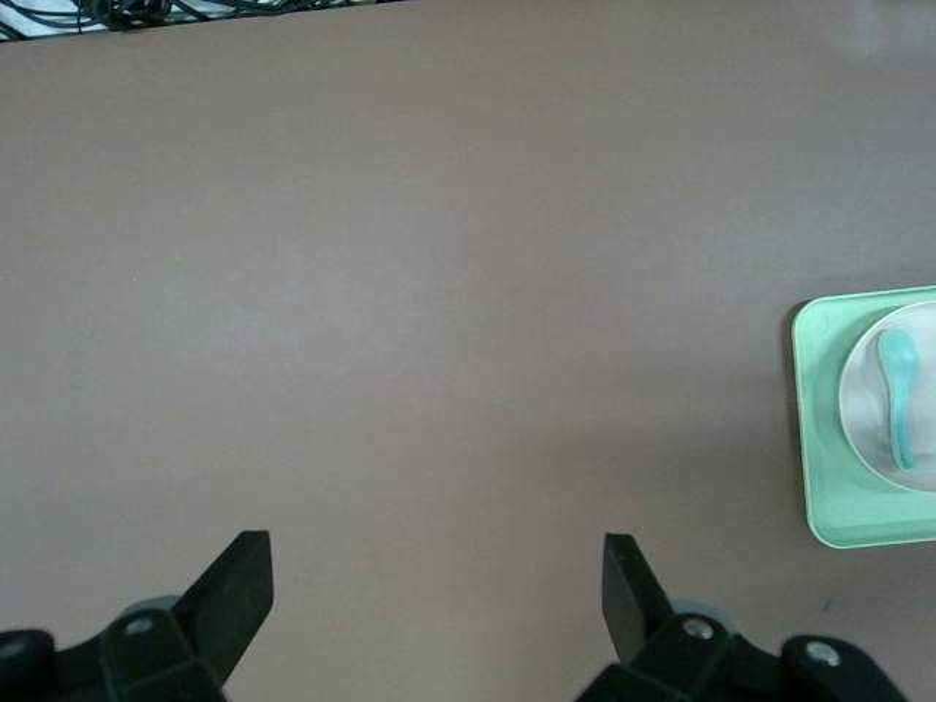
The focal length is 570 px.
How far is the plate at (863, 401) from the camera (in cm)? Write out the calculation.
Real size ≈ 17.1 cm
Edges: (887, 315), (887, 478)
Size in pixels = 478 - 315 = 163 px
Depth = focal length · real size / size in pixels = 570 · 17.1 / 163 = 59.8 cm
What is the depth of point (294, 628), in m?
0.625
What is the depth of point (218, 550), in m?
0.623
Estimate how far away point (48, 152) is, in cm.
60.6
